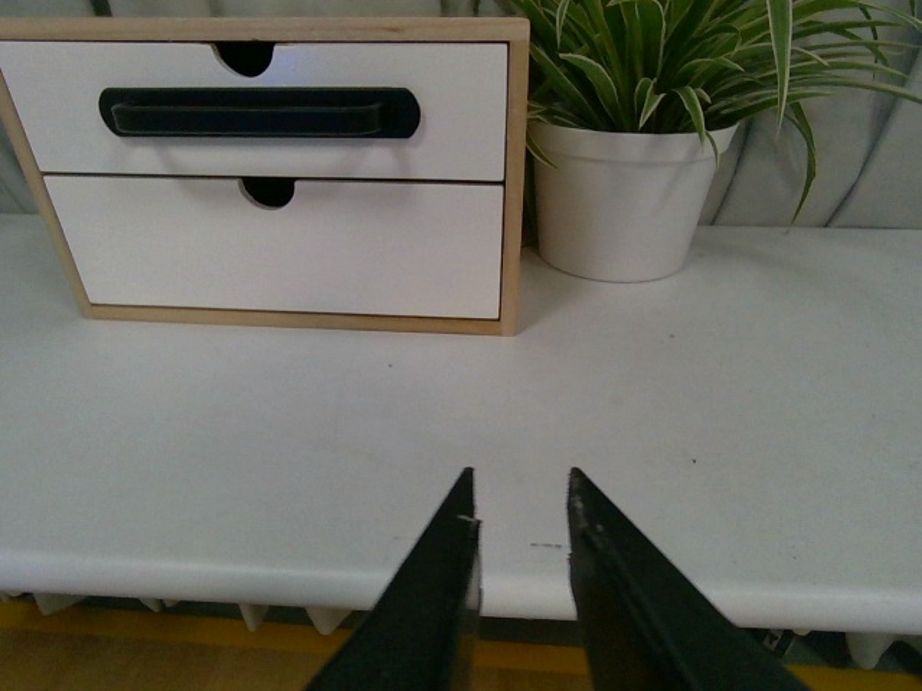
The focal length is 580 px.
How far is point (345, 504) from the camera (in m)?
0.29
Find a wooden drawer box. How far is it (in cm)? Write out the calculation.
Pixel: (366, 223)
Edges: (28, 176), (522, 176)
Size in the image = 522 - 28 = 494 px
Real size ≈ 33.8 cm
Depth = focal length × real size / size in the image = 580 × 33.8 / 494 = 39.7 cm
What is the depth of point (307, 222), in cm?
39.5
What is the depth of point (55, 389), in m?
0.38
